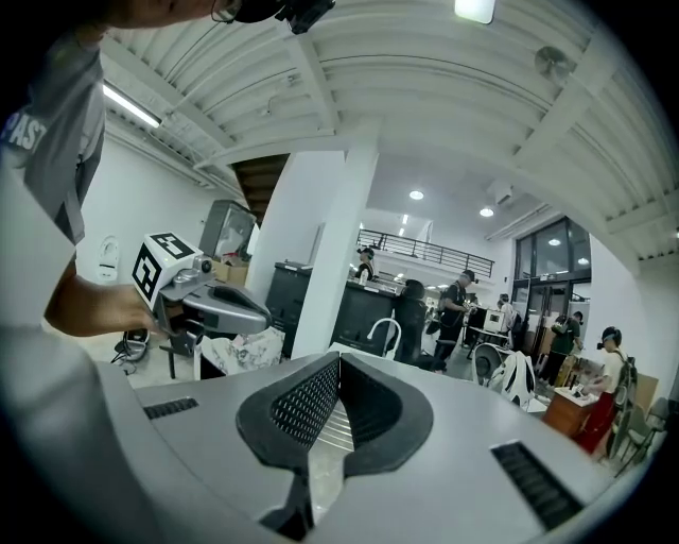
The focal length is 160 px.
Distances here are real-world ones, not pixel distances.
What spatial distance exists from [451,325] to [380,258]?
468.5 centimetres

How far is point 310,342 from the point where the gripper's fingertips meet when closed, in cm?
109.4

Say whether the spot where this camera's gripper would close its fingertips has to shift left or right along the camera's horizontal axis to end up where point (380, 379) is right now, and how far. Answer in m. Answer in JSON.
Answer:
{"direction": "right", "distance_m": 0.027}

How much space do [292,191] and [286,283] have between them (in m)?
1.10

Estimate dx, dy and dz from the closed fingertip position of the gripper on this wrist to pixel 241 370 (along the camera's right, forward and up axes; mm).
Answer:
(-547, 623, -500)

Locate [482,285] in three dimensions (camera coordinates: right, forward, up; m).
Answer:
(5.897, 5.415, -0.587)

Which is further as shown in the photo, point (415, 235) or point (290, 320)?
point (415, 235)

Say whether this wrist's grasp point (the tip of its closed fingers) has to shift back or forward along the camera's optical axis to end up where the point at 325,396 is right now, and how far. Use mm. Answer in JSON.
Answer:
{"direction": "back", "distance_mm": 21}

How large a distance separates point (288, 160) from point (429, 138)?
152.6 centimetres

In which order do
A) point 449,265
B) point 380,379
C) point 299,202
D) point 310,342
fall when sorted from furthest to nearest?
point 449,265 > point 299,202 > point 310,342 > point 380,379

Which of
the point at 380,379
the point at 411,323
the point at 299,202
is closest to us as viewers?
the point at 380,379

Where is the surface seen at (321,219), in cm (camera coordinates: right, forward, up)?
(-32.5, 271.3, 90.2)

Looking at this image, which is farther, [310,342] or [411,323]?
[411,323]

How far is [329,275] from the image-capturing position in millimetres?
1106

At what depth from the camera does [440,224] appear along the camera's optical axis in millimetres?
6127

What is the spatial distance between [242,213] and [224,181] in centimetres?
136.5

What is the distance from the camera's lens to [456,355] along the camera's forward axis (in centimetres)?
325.7

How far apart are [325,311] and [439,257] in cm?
662.5

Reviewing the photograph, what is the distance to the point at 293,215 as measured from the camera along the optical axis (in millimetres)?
1921

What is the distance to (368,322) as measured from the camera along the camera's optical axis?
4.670ft

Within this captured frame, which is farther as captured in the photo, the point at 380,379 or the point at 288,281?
the point at 288,281

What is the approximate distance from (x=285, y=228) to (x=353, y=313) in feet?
4.14

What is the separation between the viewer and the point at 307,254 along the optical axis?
2.51 metres

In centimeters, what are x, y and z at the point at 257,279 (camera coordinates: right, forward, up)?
(-87.4, 157.5, -9.2)

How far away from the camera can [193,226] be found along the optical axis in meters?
2.73

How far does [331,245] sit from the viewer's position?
1126 mm

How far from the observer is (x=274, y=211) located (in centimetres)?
158.8
